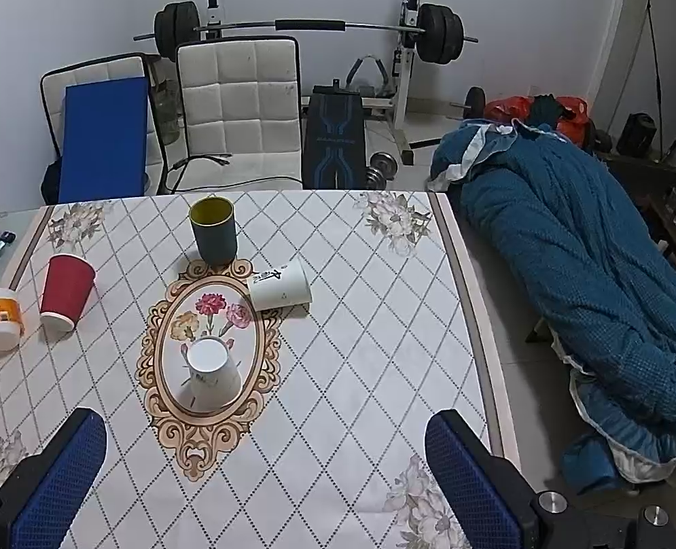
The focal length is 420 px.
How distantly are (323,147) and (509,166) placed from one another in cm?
88.3

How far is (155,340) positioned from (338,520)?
1.286ft

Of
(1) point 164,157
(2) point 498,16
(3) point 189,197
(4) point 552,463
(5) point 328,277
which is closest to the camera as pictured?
(5) point 328,277

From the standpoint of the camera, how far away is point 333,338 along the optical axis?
650mm

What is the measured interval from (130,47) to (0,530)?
2508 mm

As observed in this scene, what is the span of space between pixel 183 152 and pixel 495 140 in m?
1.392

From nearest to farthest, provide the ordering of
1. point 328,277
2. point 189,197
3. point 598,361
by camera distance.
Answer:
point 328,277, point 189,197, point 598,361

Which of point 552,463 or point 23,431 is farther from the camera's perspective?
point 552,463

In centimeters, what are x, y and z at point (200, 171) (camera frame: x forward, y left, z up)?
(139.6, 47.7, 37.0)

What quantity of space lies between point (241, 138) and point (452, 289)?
102.7cm

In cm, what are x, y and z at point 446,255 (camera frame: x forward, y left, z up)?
(78.9, -20.9, 3.8)

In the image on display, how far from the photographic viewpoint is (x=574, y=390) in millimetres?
1161

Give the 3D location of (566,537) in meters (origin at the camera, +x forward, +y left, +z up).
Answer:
(0.068, -0.053, -0.054)

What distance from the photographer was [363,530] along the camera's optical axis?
46.6 cm

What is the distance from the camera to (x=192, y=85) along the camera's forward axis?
1272mm

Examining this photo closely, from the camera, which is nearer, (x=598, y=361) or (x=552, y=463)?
(x=598, y=361)

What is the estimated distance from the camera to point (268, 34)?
6.561 feet

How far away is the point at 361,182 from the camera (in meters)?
1.888

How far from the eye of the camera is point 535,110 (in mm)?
2231

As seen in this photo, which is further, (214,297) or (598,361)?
(598,361)

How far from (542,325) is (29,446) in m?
1.639

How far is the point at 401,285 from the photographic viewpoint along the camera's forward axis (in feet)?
2.401

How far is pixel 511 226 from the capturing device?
152.4 centimetres
